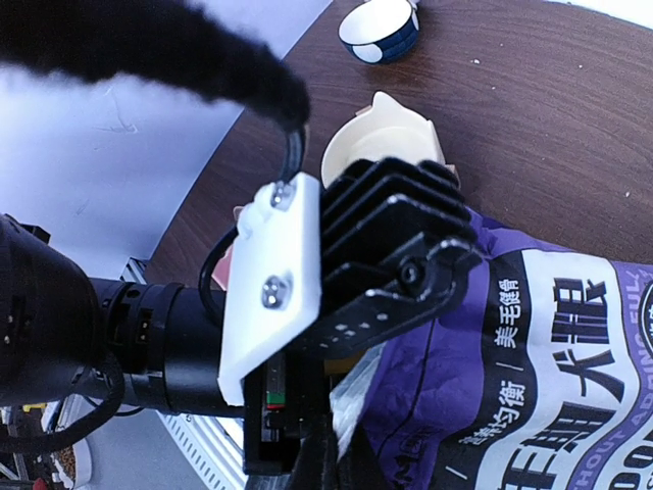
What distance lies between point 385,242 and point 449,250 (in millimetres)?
11

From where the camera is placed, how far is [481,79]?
1.218 ft

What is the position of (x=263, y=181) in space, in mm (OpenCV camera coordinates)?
(-97, -88, 484)

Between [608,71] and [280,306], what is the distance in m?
0.466

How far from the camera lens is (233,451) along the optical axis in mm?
356

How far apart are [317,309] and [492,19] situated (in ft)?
1.739

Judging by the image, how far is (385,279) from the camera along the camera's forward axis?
2.29 inches

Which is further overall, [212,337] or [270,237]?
[212,337]

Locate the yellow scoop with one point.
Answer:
[350,361]

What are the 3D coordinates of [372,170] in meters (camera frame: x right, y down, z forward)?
(0.007, -0.013, 0.061)

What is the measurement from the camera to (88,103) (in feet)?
1.394

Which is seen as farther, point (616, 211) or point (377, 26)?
point (377, 26)

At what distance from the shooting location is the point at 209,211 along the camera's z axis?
20.56 inches

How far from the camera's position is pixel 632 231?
23.9cm

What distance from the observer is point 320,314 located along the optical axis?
0.066m

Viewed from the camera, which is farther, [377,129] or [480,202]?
[377,129]

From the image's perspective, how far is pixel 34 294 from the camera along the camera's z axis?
0.064 metres

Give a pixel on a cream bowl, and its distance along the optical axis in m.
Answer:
(383,143), 0.371 m

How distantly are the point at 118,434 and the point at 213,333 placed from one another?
0.565m
